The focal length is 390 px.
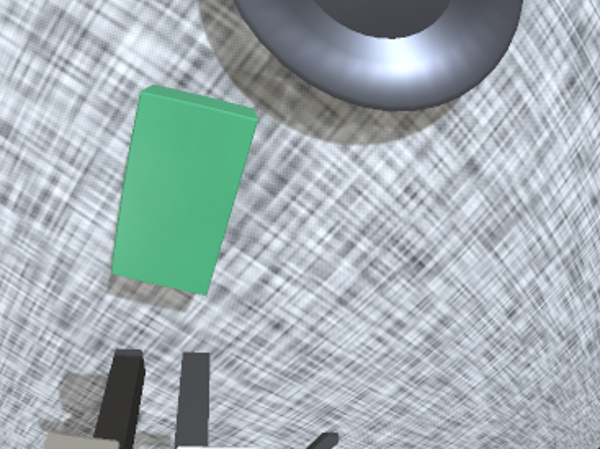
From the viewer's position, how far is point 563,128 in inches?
9.13

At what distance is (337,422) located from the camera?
1.070ft

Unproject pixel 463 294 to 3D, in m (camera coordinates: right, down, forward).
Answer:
(0.127, 0.052, 0.279)

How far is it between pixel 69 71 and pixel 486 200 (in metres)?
0.27

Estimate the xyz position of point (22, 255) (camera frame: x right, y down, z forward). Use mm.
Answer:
(-179, 21, 205)

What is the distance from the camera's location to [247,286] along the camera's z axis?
0.794 ft

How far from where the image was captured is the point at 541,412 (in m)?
0.41

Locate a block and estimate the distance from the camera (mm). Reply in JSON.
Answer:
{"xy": [180, 186], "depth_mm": 172}

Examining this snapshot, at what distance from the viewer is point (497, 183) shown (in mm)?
241

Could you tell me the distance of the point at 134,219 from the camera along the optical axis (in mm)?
175

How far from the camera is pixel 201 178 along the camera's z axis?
172mm

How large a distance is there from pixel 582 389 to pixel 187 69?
602 millimetres

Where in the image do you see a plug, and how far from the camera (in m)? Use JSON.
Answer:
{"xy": [321, 446], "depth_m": 0.328}

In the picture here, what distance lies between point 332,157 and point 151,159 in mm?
99

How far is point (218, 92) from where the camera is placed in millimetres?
187

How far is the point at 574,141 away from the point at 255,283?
255 mm
